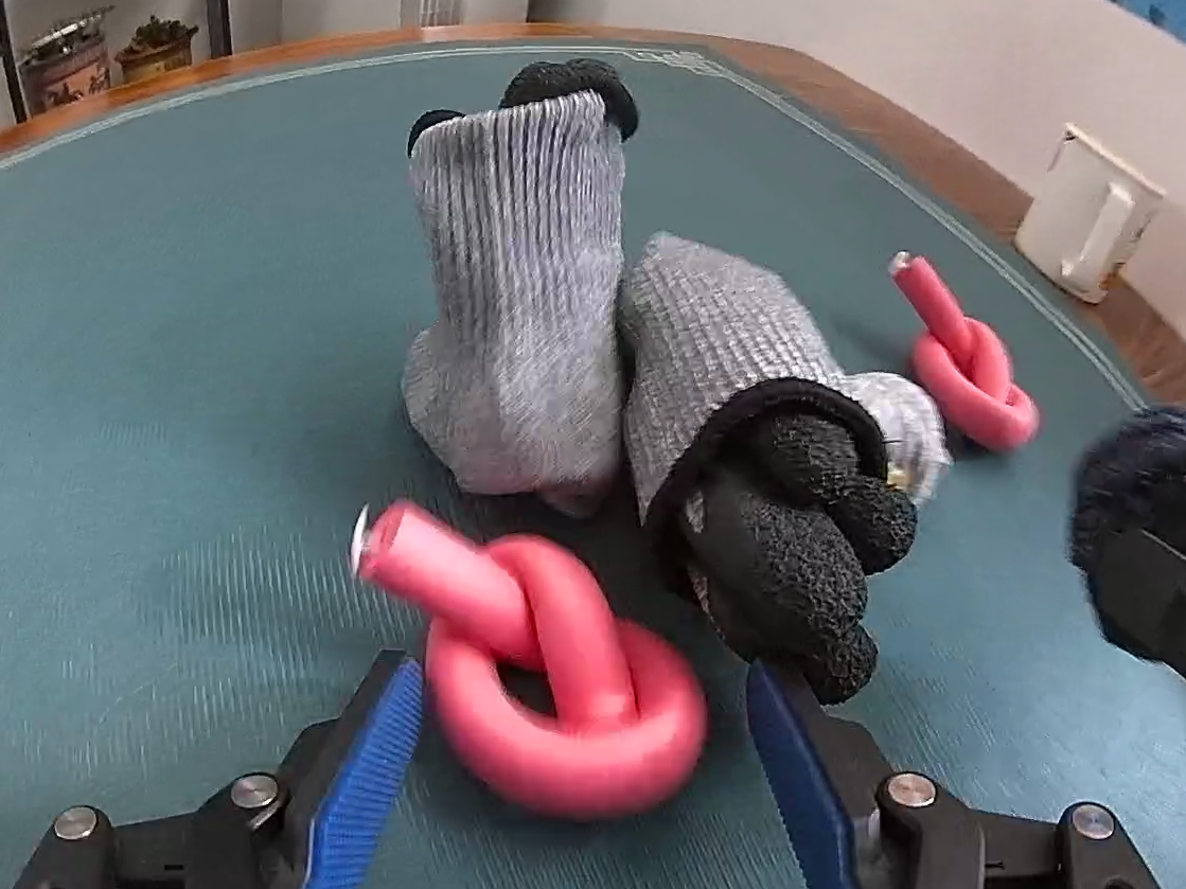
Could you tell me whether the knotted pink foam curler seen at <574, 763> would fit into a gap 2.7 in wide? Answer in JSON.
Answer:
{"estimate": true}
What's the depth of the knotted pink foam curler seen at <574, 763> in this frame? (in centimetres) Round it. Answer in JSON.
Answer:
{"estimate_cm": 10}
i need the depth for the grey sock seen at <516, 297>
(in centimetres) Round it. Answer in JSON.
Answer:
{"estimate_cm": 13}
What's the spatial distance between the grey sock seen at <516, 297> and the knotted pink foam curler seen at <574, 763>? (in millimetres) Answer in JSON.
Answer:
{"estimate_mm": 90}
